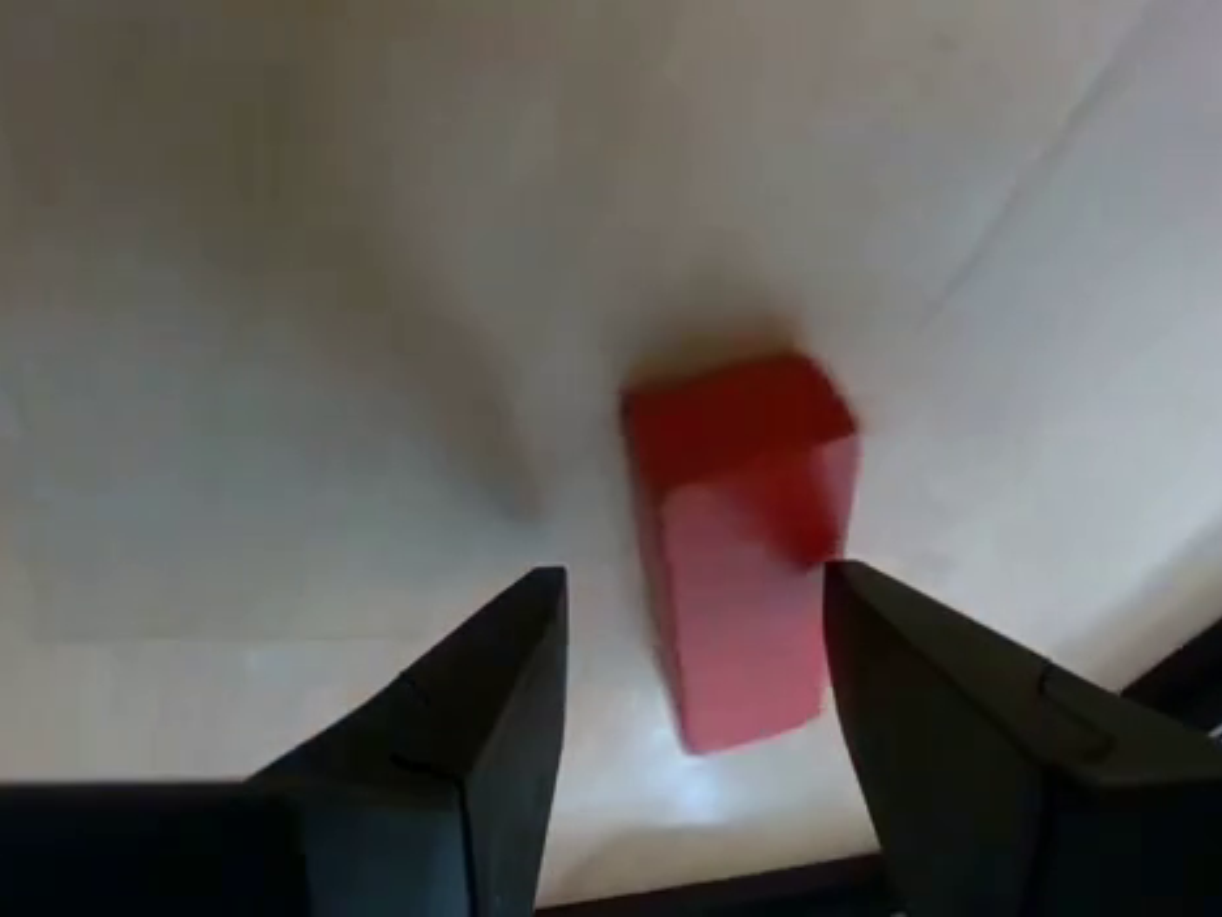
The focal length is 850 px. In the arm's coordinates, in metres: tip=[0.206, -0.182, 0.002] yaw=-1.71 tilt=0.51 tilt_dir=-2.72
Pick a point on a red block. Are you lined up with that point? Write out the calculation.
Red block: at (735, 544)
Where the gripper would land: (683, 597)
Offset right in the picture: about 0.006 m
Offset up in the picture: about 0.010 m
Picture right, in the arm's axes = (cos(yaw), sin(yaw)) = (cos(-1.71), sin(-1.71)) = (-0.139, -0.990)
Picture up, in the arm's axes = (-sin(yaw), cos(yaw)) = (0.990, -0.139)
Move = offset right * picture right + offset up * picture up = 0.006 * (-0.139, -0.990) + 0.010 * (0.990, -0.139) = (0.009, -0.007) m
New position = tip + move = (0.206, -0.182) + (0.009, -0.007) = (0.215, -0.189) m
Length of the move = sqrt(0.009^2 + (-0.007)^2) = 0.011 m
Lined up (within 0.02 m)? 0.011 < 0.02, so yes
